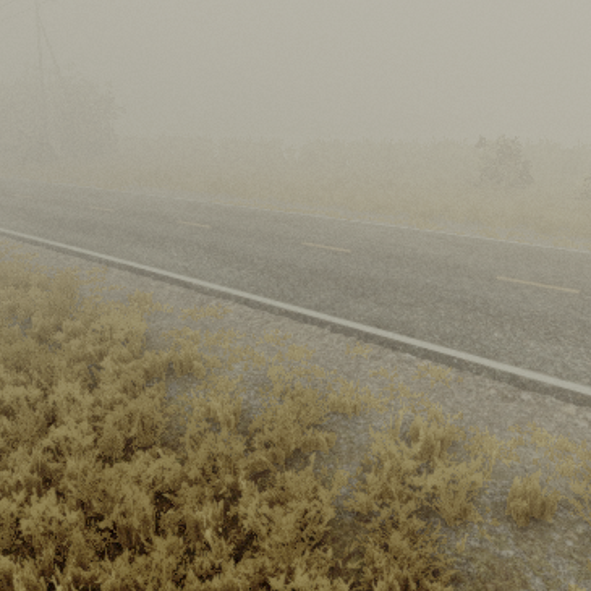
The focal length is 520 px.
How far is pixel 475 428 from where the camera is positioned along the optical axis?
6.81 meters

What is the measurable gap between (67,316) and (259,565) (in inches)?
262

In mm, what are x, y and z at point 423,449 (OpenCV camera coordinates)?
(1407, 1706, 6150)

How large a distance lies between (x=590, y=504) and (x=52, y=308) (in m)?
8.67

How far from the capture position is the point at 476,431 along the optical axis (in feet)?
21.9

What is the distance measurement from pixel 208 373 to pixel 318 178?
1977cm

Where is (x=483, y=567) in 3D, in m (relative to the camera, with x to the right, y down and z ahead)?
(1.63, 2.38, 4.95)

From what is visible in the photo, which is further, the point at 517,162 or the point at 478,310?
the point at 517,162

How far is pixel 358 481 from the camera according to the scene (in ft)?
18.8

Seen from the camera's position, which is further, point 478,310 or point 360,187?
point 360,187

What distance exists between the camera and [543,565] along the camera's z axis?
16.3 feet

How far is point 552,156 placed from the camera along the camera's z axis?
25921 millimetres

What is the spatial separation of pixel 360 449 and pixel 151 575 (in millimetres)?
2853

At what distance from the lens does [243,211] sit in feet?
60.8

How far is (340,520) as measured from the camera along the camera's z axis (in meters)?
5.47

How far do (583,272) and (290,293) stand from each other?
6.30 metres

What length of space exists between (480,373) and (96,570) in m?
5.69

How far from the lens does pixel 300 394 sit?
7.08 meters

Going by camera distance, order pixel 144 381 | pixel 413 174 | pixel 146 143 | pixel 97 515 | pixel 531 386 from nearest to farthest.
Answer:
pixel 97 515 < pixel 144 381 < pixel 531 386 < pixel 413 174 < pixel 146 143

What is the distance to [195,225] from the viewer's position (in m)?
16.1

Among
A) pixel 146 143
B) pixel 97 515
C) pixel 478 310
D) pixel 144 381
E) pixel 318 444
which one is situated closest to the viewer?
pixel 97 515

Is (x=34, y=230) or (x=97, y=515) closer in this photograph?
(x=97, y=515)

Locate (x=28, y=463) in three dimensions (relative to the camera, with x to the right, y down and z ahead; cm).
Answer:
(-305, 189, 578)
